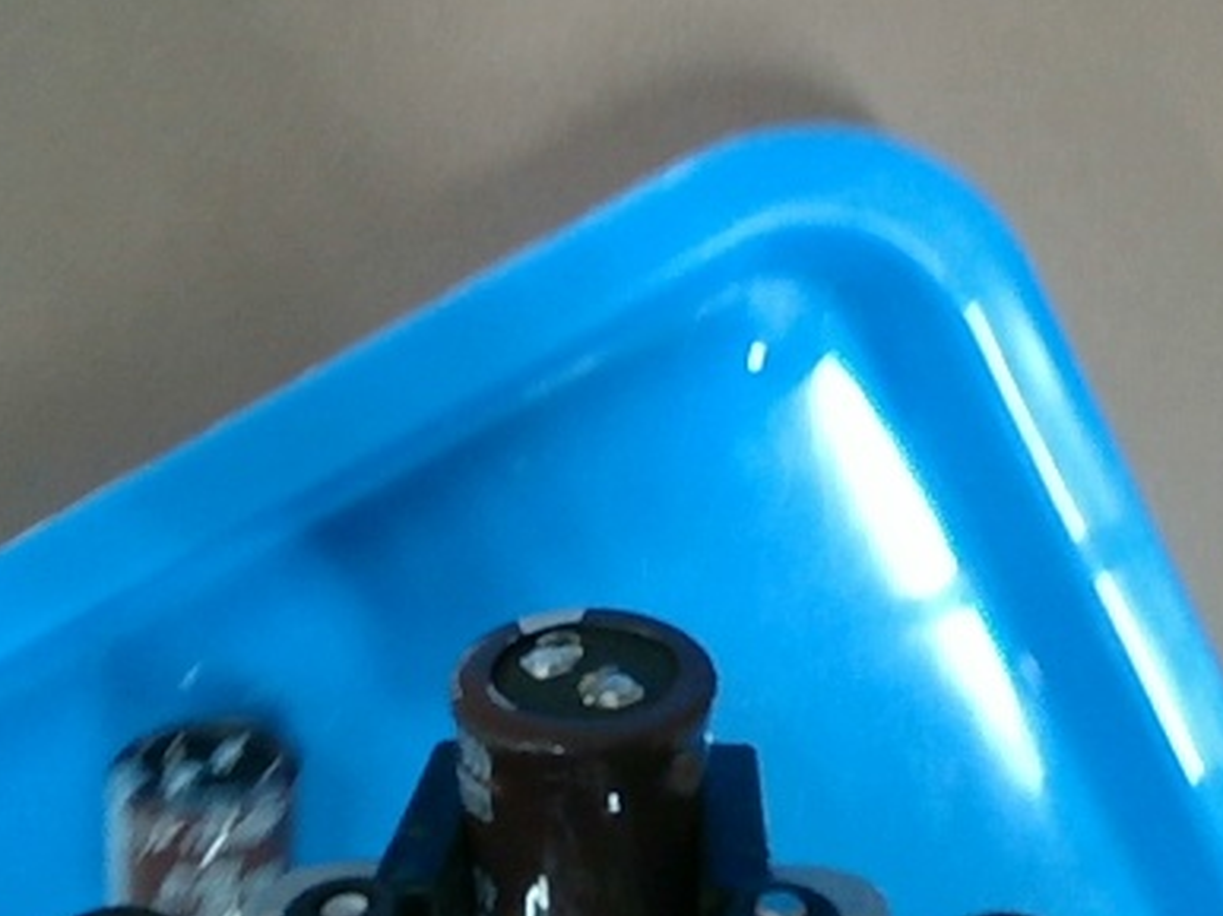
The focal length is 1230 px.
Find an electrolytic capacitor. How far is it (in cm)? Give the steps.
Position in the image: (578, 705)
Edge pixels: (476, 874), (695, 874)
Size in pixels = 695 - 476 = 219 px
Actual size: about 2.4 cm
Depth = focal length * actual size / size in pixels = 1230 * 2.4 / 219 = 13.5 cm
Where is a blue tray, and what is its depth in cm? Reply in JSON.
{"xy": [774, 410], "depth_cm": 20.8}
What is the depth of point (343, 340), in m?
0.203
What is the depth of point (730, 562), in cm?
21.3
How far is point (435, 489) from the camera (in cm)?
20.6
